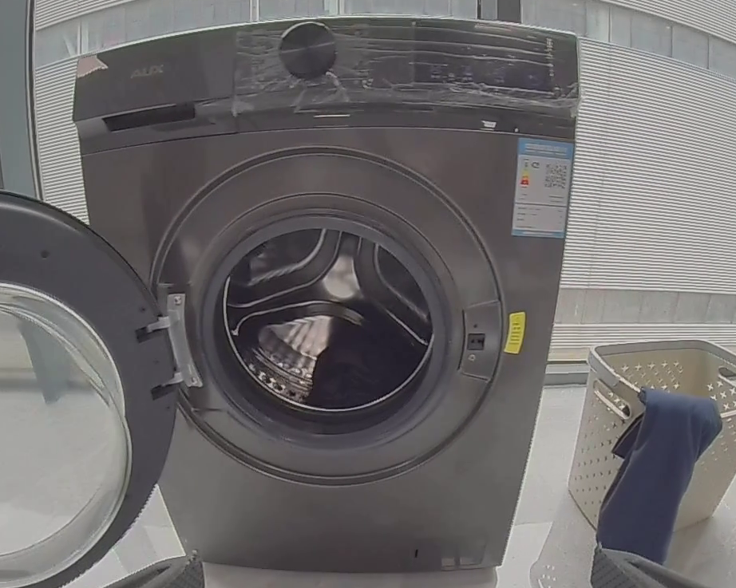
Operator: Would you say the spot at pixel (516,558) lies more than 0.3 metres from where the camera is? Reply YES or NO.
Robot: YES
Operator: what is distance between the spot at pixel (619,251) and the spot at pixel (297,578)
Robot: 1.334 metres
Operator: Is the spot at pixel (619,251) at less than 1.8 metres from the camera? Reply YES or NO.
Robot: YES
